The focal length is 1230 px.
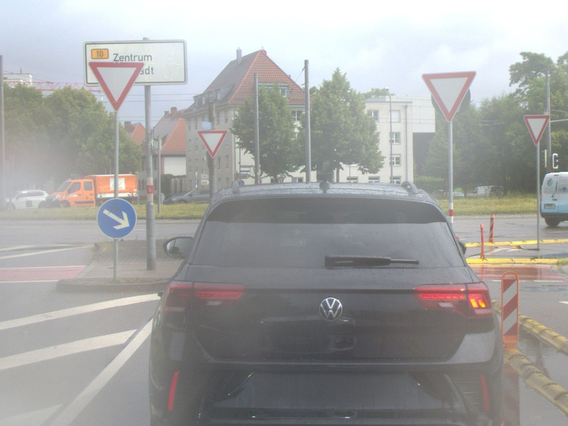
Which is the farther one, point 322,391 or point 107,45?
point 107,45

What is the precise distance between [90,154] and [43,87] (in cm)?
445

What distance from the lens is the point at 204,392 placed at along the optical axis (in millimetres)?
5715

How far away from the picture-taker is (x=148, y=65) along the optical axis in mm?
22250

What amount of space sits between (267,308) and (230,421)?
537mm

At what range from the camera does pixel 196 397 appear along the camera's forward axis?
5700 millimetres

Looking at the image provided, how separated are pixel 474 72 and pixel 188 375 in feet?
43.0

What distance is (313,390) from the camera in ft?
18.4

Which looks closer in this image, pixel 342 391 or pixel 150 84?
pixel 342 391

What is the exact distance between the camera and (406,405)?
18.4 ft

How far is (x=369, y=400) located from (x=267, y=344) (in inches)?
20.9

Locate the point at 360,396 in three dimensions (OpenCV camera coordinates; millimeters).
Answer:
(348, 827, 5598)

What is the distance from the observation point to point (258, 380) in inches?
224

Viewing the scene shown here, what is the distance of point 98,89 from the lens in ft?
58.9

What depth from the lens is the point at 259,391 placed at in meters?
5.72

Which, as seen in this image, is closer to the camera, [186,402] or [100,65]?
[186,402]

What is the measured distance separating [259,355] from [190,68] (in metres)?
17.0

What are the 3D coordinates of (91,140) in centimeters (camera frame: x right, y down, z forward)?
(-347, -129, 2213)

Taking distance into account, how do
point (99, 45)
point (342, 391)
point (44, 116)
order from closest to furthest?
1. point (342, 391)
2. point (44, 116)
3. point (99, 45)

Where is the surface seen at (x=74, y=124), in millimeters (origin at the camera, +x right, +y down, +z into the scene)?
(-3767, -1583, 22162)

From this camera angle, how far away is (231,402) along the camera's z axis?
18.6 feet

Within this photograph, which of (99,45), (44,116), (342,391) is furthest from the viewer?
(99,45)

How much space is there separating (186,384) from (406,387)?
39.7 inches
